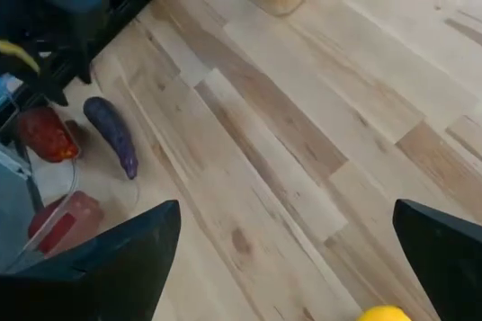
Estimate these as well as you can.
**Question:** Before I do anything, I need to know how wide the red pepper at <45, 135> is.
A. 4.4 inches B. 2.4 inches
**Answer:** B.

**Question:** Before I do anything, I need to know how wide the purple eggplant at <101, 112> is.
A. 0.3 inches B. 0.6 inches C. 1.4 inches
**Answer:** C.

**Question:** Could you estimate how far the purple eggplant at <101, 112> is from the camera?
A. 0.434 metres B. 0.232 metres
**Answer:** A.

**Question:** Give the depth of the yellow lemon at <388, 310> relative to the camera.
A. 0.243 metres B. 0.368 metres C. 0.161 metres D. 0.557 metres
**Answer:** A.

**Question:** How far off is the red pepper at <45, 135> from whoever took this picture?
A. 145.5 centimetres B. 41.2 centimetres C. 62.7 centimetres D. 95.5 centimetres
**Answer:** B.

